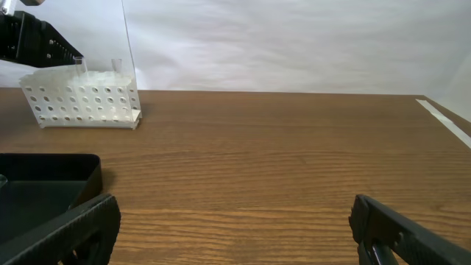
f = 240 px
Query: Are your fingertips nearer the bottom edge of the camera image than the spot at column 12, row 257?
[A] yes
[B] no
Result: [B]
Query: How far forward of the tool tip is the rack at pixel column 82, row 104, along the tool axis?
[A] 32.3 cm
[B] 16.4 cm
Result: [A]
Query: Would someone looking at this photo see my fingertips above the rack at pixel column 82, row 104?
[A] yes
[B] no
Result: [B]
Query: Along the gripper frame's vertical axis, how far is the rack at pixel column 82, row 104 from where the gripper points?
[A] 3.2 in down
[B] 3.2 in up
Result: [A]
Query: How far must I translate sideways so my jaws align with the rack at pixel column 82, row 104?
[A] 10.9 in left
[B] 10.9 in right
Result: [A]
